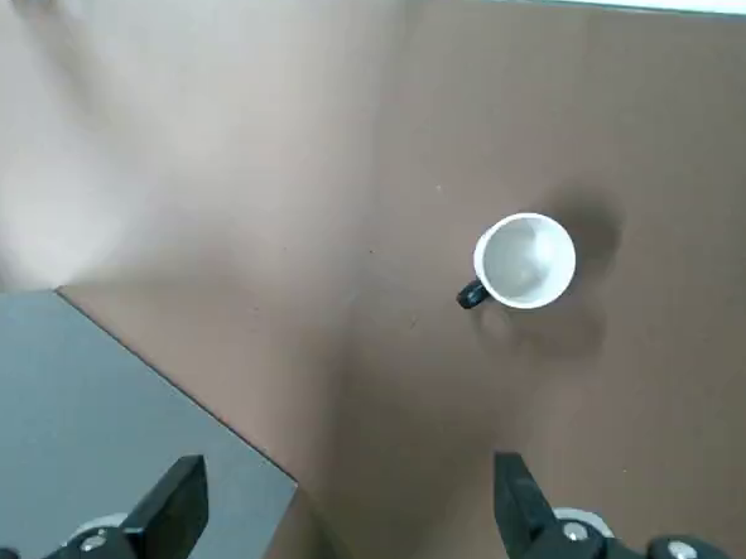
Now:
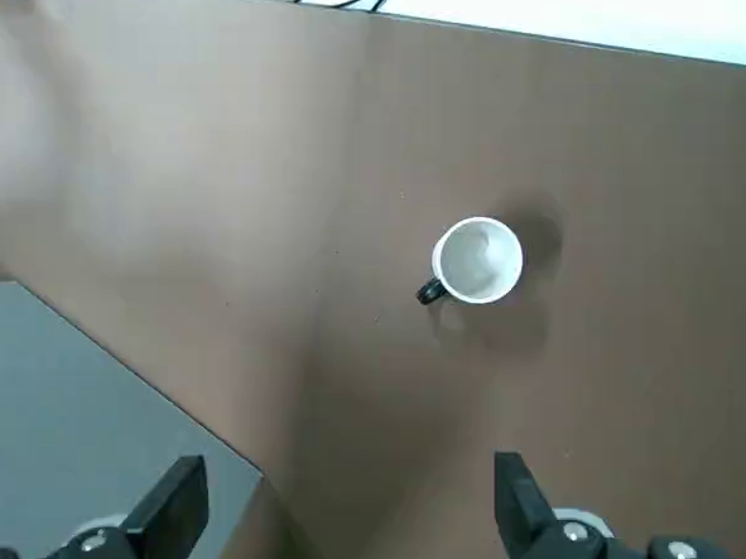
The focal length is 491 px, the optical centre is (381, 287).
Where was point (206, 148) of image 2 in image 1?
[232, 147]
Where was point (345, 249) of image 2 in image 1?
[379, 250]
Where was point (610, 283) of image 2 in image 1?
[675, 282]
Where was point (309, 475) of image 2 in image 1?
[347, 486]
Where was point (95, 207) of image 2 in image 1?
[123, 213]
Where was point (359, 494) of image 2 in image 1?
[398, 506]
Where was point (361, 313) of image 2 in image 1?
[398, 318]
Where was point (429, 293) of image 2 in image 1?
[471, 297]
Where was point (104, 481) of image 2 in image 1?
[131, 506]
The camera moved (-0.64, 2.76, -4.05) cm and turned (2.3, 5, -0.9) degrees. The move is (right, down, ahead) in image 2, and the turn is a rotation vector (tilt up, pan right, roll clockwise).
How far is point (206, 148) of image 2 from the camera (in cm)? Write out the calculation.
Same point in image 1: (232, 147)
Lens distortion: small
With the camera's turn undone = (232, 147) rotated by (-2.3, -5, 0.9) degrees = (188, 161)
Disparity in x = 188 - 206 = -18 px
Pixels from centre = 188 - 381 = -193 px
Depth = (focal length * move right - pixels from centre * move ahead) / disparity = (491 * (-0.64) - (-193) * (-4.05)) / (-18) = (-314.24 - 781.65) / (-18) = -1095.89 / (-18) = 60.9 cm
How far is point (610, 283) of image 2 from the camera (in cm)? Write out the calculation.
Same point in image 1: (675, 282)
Lens distortion: small
With the camera's turn undone = (675, 282) rotated by (-2.3, -5, 0.9) degrees = (620, 306)
Disparity in y = 306 - 283 = 23 px
Pixels from centre = 306 - 287 = 19 px
Depth = (focal length * move down - pixels from centre * move ahead) / disparity = (491 * 2.76 - 19 * (-4.05)) / 23 = (1355.16 - (-76.95)) / 23 = 1432.11 / 23 = 62.3 cm
